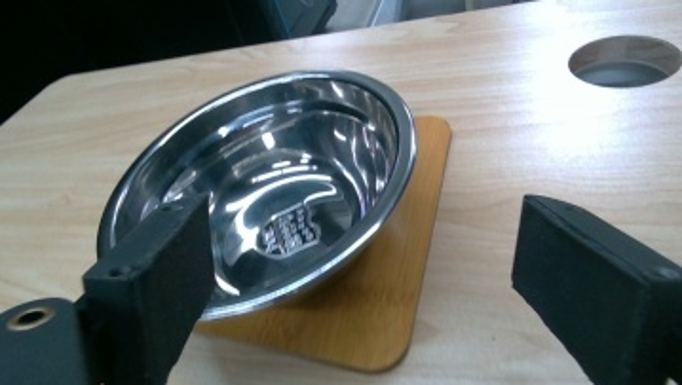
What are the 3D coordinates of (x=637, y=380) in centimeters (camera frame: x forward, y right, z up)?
(6.8, 4.8, -3.1)

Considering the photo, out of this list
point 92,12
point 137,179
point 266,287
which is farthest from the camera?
point 92,12

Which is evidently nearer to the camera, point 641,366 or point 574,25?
point 641,366

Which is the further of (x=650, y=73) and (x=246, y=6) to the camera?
(x=246, y=6)

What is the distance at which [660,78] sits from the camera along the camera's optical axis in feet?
0.708

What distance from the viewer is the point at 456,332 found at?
0.491 feet

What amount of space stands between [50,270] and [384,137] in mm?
214

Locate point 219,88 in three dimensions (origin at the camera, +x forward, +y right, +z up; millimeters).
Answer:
(336, -100, 86)

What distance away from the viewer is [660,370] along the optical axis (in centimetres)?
6.8

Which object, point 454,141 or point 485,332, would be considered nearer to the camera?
point 485,332

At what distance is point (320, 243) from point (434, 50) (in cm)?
17.0

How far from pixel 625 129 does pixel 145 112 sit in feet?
1.104

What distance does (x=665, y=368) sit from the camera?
0.067m

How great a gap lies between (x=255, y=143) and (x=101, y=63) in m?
1.180

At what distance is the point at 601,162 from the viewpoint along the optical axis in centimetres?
18.2

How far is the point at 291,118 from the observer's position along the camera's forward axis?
0.706 feet

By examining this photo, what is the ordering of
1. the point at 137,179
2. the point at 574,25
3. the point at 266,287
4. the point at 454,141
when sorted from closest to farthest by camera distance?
1. the point at 266,287
2. the point at 137,179
3. the point at 454,141
4. the point at 574,25

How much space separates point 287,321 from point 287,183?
0.244 ft

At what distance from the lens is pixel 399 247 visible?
0.580ft

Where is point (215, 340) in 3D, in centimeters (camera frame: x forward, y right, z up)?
(17.5, -5.4, -6.4)

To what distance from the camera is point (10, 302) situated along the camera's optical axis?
0.229 meters

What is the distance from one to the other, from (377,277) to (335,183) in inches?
2.25

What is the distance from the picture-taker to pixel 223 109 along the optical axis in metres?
0.213
